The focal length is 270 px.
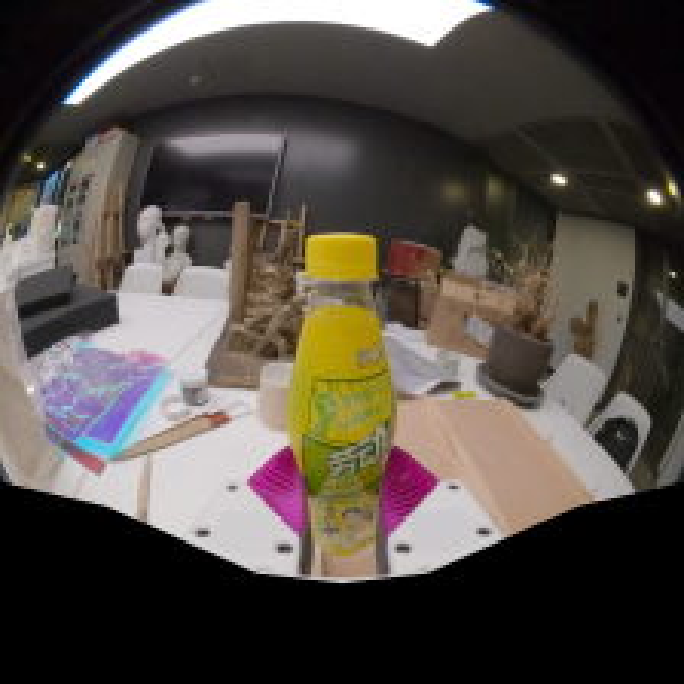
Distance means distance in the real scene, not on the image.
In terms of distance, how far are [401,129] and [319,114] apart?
89.1 centimetres

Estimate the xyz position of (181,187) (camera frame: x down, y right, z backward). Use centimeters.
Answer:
(-150.0, -157.3, -191.8)

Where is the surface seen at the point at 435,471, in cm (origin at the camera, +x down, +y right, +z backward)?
(22.5, 15.9, -40.1)

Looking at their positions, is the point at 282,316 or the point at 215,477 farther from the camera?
the point at 282,316

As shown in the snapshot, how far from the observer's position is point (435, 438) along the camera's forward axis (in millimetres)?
492

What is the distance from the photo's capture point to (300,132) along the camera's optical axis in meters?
2.02

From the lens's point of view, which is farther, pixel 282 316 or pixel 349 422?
pixel 282 316

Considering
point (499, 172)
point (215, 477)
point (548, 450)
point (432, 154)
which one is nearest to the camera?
point (215, 477)

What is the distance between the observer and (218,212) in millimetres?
2080

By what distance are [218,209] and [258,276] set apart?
199.6 centimetres

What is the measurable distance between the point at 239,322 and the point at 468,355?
876 mm

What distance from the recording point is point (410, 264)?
218.9cm

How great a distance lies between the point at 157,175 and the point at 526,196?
15.600 feet

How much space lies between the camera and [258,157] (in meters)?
1.97

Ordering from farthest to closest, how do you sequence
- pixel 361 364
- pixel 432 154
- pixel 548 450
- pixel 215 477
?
pixel 432 154
pixel 548 450
pixel 215 477
pixel 361 364

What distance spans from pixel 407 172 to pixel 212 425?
2846 millimetres

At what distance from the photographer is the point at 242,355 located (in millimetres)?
615

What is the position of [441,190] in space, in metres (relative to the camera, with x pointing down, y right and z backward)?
(-1.634, 1.074, -2.428)

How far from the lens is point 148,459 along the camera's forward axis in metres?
0.29

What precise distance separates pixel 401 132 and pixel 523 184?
6.947 feet

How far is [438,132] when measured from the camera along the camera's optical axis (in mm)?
2177

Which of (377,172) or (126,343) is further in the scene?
(377,172)

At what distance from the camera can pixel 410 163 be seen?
2.29 meters
